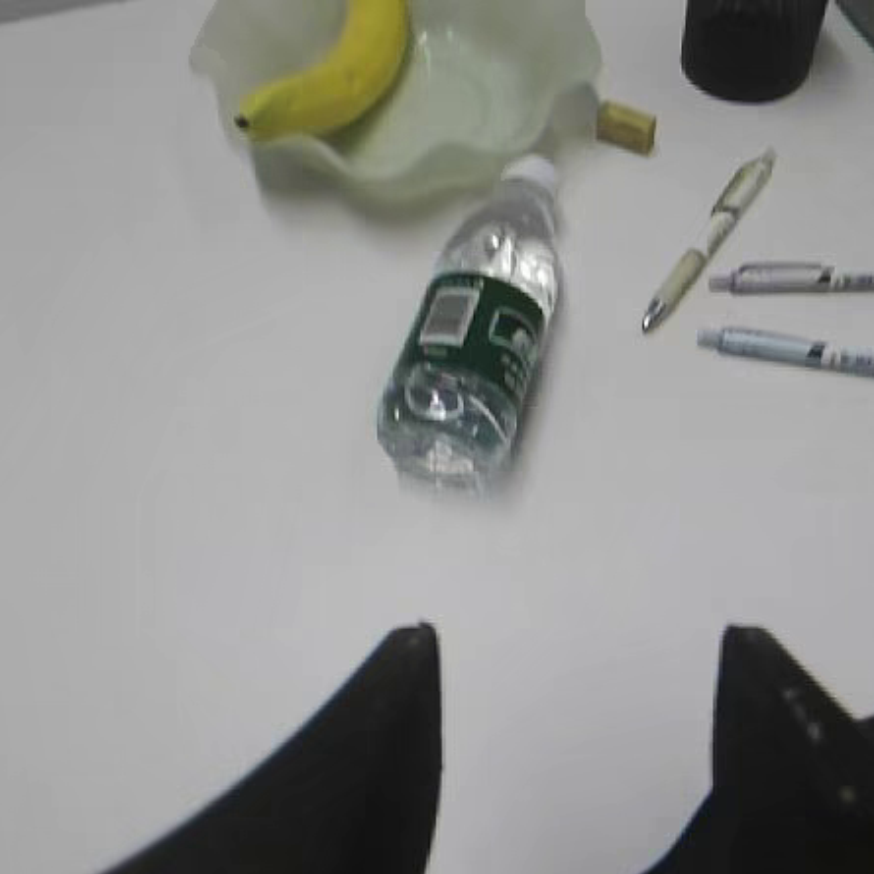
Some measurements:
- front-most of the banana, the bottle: bottle
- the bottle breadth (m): 0.057
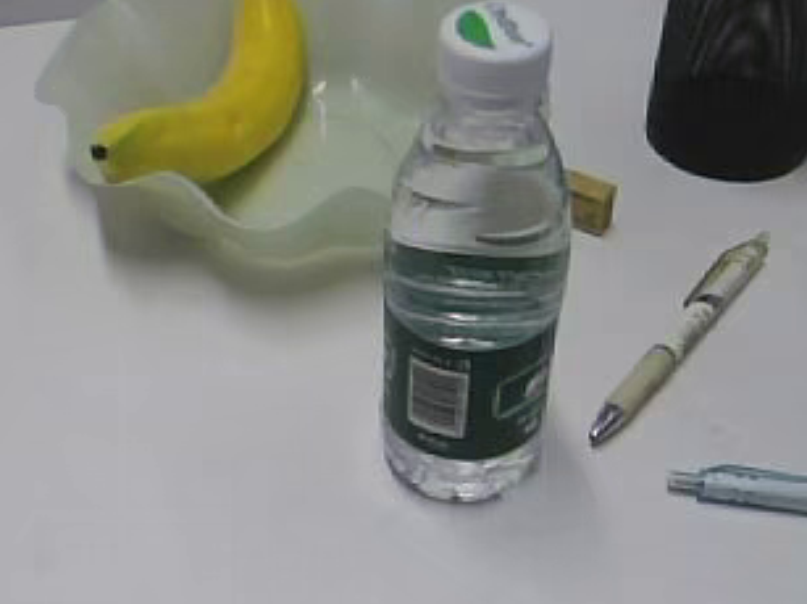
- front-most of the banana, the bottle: bottle
